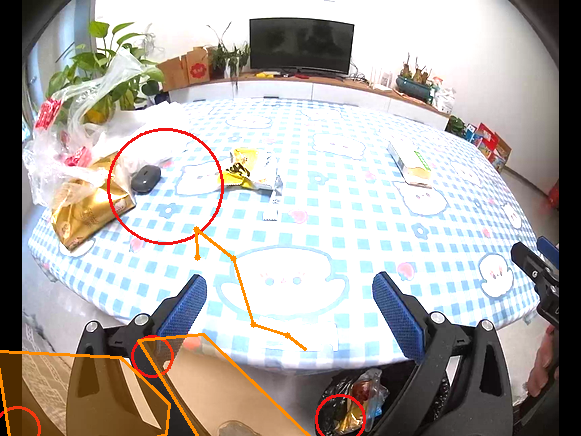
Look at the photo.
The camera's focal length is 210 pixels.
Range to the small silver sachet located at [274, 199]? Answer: 26.3 centimeters
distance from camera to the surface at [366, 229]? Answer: 23.8 centimeters
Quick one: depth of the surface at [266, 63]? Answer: 118.4 centimeters
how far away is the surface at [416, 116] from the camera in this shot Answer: 121.8 centimeters
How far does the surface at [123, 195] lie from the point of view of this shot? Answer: 22.4 centimeters
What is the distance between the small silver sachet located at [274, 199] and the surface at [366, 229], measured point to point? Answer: 12.1 centimeters
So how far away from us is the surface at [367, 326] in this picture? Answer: 16.6 centimeters
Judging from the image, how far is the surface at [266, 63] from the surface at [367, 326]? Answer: 162.3 centimeters
